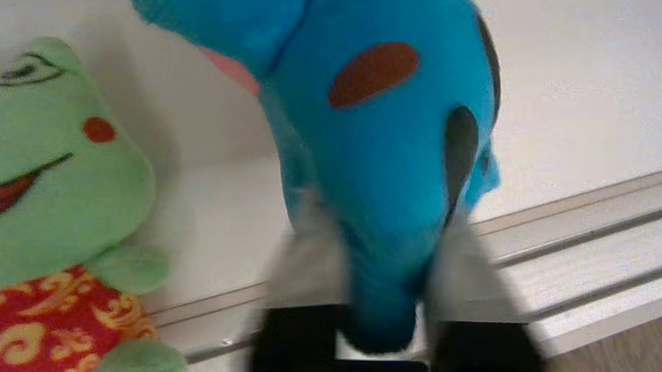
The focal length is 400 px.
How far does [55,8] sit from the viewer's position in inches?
10.29

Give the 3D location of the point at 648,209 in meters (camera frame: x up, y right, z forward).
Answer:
(-0.019, 0.251, 0.311)

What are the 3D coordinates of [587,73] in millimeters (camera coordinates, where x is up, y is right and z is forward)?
(90, 205, 318)

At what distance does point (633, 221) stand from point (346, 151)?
318 mm

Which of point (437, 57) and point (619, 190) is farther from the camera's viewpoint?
point (619, 190)

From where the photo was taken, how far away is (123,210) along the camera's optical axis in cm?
18.6

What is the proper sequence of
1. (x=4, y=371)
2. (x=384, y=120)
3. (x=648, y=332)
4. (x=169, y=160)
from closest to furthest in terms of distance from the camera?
(x=384, y=120)
(x=4, y=371)
(x=169, y=160)
(x=648, y=332)

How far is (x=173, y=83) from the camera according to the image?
10.39 inches

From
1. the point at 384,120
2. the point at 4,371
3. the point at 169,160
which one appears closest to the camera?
the point at 384,120

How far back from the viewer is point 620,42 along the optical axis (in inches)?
12.95

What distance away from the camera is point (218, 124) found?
264mm

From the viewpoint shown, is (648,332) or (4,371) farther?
(648,332)

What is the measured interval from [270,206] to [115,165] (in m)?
0.098

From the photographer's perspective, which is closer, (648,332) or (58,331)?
(58,331)

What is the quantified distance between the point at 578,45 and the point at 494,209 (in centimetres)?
15.9

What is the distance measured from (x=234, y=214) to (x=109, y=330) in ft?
0.315

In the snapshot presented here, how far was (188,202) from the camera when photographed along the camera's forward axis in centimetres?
25.2

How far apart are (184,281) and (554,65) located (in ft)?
1.027

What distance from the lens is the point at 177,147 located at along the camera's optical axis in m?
0.257

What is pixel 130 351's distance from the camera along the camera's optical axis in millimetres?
182

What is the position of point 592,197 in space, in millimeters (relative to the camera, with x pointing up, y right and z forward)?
(-9, 200, 303)

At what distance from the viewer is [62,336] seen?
0.171 m

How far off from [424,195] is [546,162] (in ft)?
0.825
